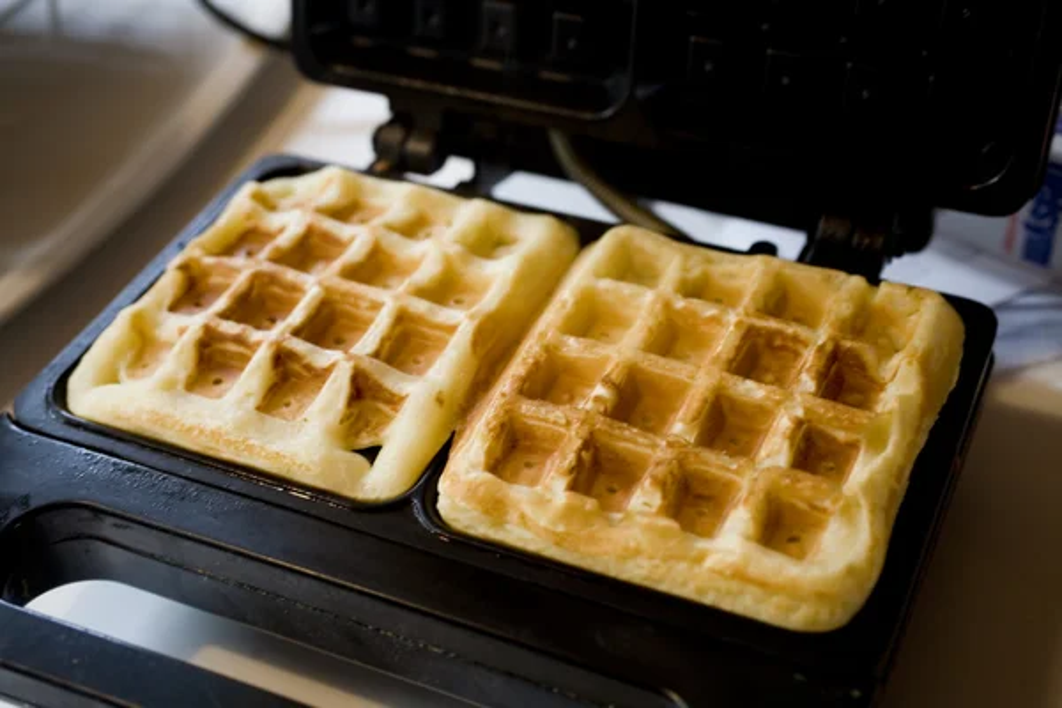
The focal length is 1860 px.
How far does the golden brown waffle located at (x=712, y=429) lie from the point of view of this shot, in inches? Maybe 18.1 in.
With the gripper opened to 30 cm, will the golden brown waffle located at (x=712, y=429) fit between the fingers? Yes.
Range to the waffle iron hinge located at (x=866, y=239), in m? Estimated at 0.502 m.
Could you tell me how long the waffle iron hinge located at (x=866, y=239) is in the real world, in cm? I'd guess 3.6 cm.
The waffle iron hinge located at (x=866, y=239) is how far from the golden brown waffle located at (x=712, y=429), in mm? My estimate is 79 mm.
